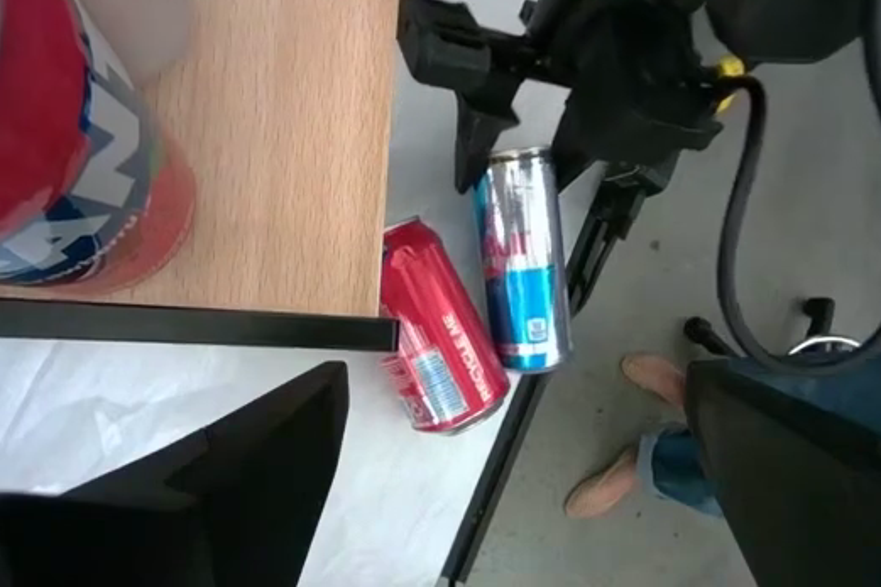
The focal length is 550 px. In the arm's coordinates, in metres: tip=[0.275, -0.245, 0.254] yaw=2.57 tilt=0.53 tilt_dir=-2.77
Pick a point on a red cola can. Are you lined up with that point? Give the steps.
Red cola can: at (447, 374)
Where the gripper would land: (347, 347)
Gap right in the image ≈ 0.048 m
Gap up in the image ≈ -0.014 m
Image right, in the arm's axes = (cos(yaw), sin(yaw)) = (cos(2.57), sin(2.57)) = (-0.841, 0.541)
Image up, in the arm's axes = (-sin(yaw), cos(yaw)) = (-0.541, -0.841)
Move = gap right * image right + gap up * image up = 0.048 * (-0.841, 0.541) + (-0.014) * (-0.541, -0.841) = (-0.033, 0.038) m
New position = tip + move = (0.275, -0.245) + (-0.033, 0.038) = (0.242, -0.207) m
Distance to move = sqrt((-0.033)^2 + 0.038^2) = 0.050 m
Lined up (within 0.02 m)? 0.050 >= 0.02, so no
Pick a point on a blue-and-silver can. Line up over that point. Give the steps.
Blue-and-silver can: at (518, 220)
Where the gripper would land: (347, 347)
Gap right in the image ≈ 0.087 m
Gap up in the image ≈ 0.074 m
Image right, in the arm's axes = (cos(yaw), sin(yaw)) = (cos(2.57), sin(2.57)) = (-0.841, 0.541)
Image up, in the arm's axes = (-sin(yaw), cos(yaw)) = (-0.541, -0.841)
Move = gap right * image right + gap up * image up = 0.087 * (-0.841, 0.541) + 0.074 * (-0.541, -0.841) = (-0.113, -0.015) m
New position = tip + move = (0.275, -0.245) + (-0.113, -0.015) = (0.162, -0.260) m
Distance to move = sqrt((-0.113)^2 + (-0.015)^2) = 0.114 m
Already lined up (within 0.02 m)? 0.114 >= 0.02, so no
